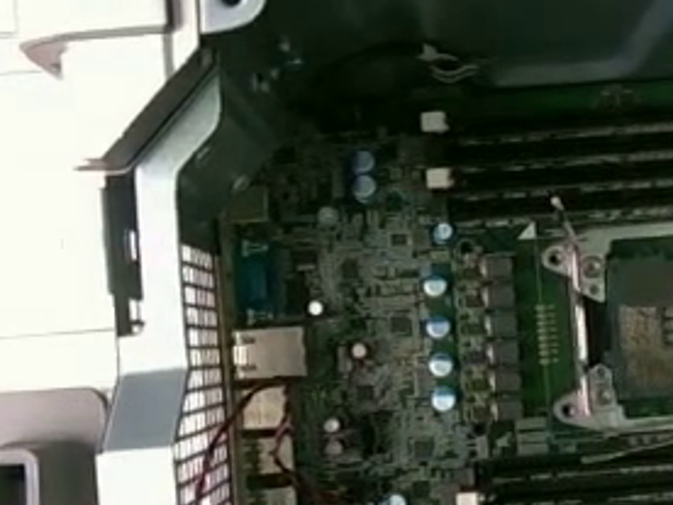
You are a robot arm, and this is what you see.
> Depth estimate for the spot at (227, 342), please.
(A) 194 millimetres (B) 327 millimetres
B
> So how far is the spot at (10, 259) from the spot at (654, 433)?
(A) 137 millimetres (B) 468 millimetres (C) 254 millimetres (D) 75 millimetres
C
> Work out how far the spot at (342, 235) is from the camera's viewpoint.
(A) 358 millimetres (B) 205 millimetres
A
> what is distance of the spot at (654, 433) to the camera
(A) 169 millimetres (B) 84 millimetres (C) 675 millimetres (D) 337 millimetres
D
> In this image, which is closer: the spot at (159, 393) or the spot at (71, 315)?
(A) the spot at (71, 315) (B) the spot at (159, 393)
B
